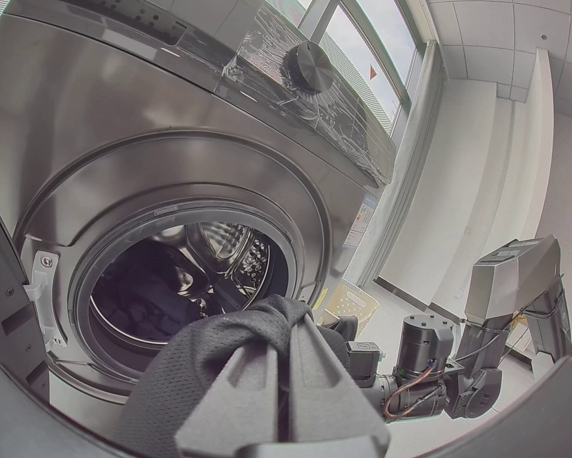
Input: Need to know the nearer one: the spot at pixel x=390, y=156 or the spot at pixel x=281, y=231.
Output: The spot at pixel x=281, y=231 is closer to the camera.
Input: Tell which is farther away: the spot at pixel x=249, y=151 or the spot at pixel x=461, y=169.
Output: The farther one is the spot at pixel x=461, y=169.
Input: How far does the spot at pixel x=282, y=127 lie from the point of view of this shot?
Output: Somewhere near 201 millimetres.
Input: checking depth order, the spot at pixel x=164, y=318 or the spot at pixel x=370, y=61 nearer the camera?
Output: The spot at pixel x=164, y=318 is closest.
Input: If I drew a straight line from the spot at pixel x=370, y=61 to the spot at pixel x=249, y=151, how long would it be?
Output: Looks like 1765 millimetres.
